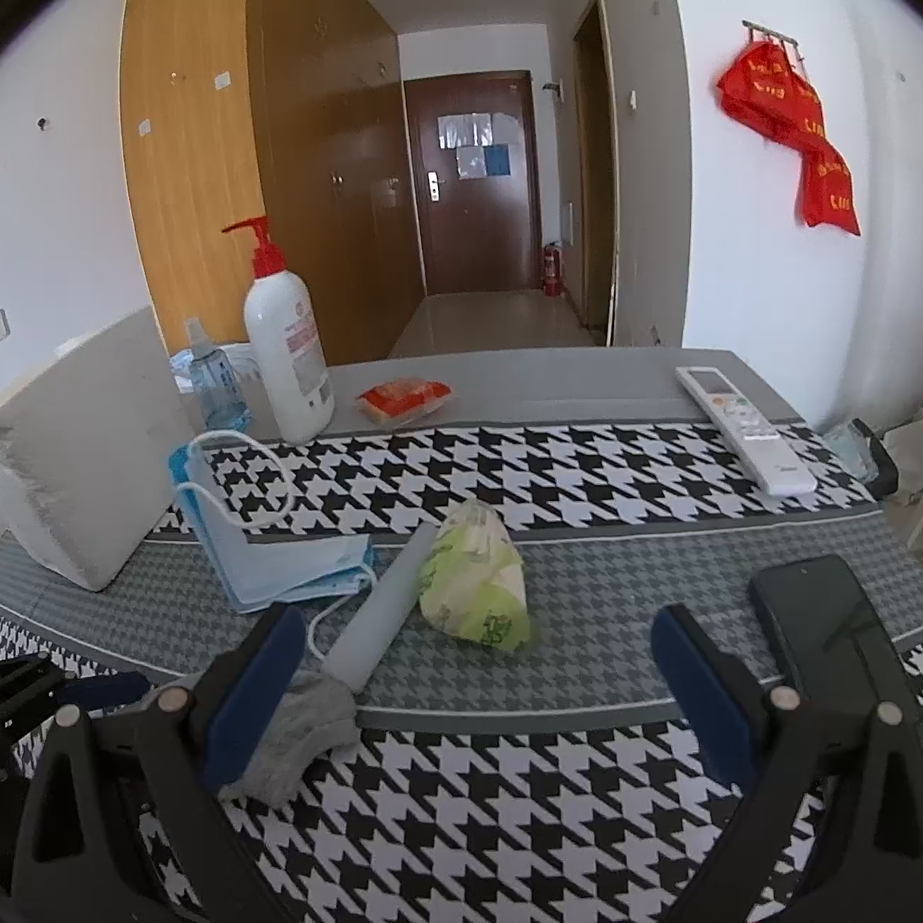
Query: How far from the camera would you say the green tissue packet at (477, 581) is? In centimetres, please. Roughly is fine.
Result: 19
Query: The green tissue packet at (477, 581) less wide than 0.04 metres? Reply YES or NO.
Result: NO.
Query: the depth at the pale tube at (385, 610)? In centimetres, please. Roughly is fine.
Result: 21
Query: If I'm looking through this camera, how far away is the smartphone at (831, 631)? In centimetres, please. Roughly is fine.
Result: 16
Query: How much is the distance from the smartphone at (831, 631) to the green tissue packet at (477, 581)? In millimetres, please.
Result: 187
